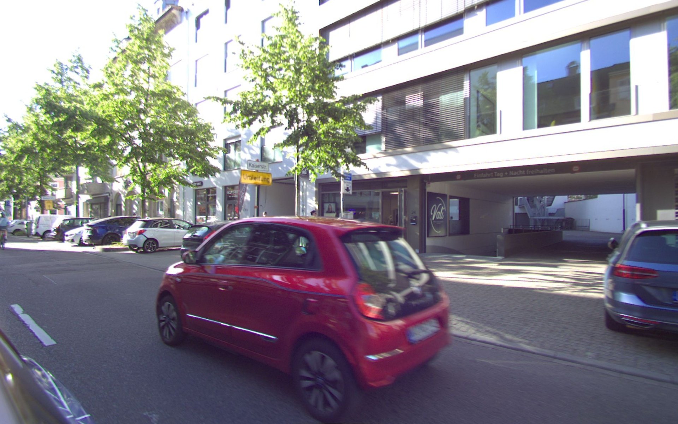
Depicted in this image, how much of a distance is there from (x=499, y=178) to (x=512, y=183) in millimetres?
2316

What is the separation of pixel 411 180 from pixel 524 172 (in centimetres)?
398

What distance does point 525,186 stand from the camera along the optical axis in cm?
1684

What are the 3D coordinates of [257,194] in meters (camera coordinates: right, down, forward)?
(-4.35, -0.88, 20.23)

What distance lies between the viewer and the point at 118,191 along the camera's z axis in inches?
1347

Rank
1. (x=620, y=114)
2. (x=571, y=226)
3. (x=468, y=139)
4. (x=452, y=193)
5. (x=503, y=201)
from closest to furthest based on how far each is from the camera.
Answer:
1. (x=620, y=114)
2. (x=468, y=139)
3. (x=452, y=193)
4. (x=503, y=201)
5. (x=571, y=226)

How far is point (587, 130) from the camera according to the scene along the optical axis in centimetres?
969

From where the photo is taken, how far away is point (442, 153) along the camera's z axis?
1242 cm

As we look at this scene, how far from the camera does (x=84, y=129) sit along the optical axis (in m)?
14.5

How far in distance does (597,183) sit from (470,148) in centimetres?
800

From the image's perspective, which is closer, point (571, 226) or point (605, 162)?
point (605, 162)

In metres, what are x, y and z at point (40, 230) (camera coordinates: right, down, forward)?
(-20.93, 1.36, 25.17)

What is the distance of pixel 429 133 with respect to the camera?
13.0 m

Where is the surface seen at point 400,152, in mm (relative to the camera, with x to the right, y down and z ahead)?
(2577, -2154, 13490)

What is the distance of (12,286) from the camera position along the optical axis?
7775 mm

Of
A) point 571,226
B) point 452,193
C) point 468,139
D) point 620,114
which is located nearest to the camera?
point 620,114

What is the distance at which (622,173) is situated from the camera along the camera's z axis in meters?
12.4

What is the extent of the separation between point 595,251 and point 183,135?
19049 millimetres

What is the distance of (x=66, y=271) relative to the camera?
34.0 feet

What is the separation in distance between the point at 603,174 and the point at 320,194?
11.0 meters

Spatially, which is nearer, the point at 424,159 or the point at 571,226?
the point at 424,159

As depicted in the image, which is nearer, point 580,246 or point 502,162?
point 502,162

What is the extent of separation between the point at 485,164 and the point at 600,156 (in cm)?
301
